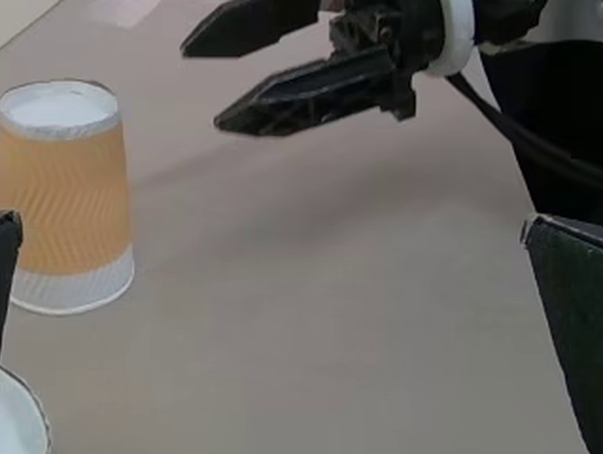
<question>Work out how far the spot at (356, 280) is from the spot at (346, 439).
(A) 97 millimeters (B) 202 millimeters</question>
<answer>A</answer>
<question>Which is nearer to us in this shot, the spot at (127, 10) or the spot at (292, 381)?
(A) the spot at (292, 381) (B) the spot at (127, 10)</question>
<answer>A</answer>
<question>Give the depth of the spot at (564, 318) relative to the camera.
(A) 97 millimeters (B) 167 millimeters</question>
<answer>A</answer>
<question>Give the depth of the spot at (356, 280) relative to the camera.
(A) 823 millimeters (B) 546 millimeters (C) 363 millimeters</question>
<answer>C</answer>
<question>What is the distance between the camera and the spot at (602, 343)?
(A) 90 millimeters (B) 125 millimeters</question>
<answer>A</answer>
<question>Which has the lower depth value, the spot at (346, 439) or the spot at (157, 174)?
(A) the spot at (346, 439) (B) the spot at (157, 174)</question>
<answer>A</answer>
